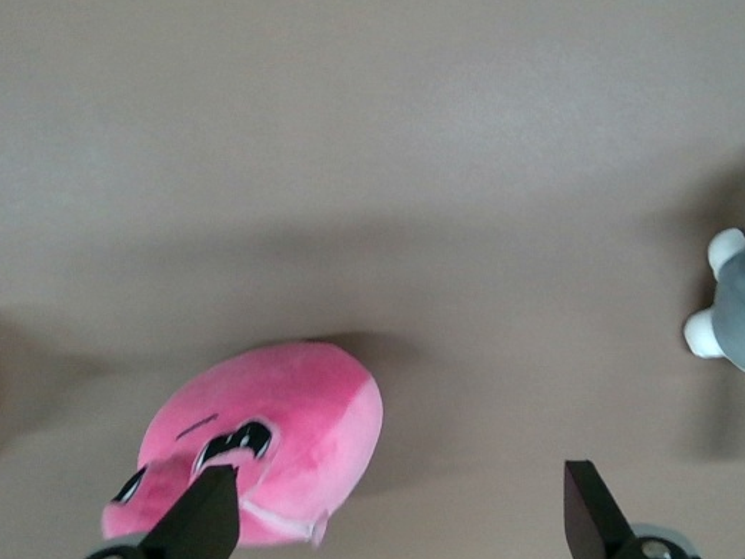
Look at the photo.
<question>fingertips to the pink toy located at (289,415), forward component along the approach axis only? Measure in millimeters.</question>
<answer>200 mm.</answer>
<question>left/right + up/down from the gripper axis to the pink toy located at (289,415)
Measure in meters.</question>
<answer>0.086 m to the left / 0.060 m down.</answer>
